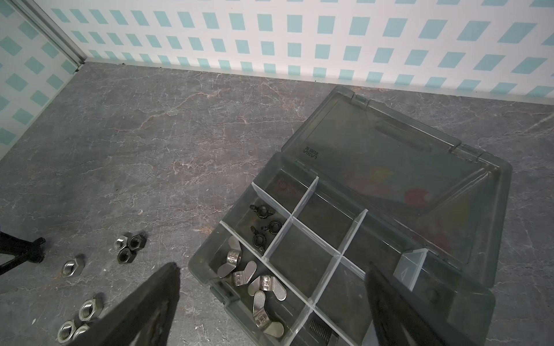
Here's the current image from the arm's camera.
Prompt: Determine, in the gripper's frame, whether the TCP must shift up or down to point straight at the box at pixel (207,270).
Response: down

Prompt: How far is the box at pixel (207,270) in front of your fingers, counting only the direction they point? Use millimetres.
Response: about 121 mm

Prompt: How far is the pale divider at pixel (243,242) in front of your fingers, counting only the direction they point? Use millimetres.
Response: about 117 mm

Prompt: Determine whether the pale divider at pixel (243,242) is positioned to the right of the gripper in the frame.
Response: no

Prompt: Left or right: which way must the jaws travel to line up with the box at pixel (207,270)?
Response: left

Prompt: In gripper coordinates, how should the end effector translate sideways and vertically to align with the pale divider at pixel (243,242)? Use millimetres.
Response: 38 mm to the left, 100 mm down

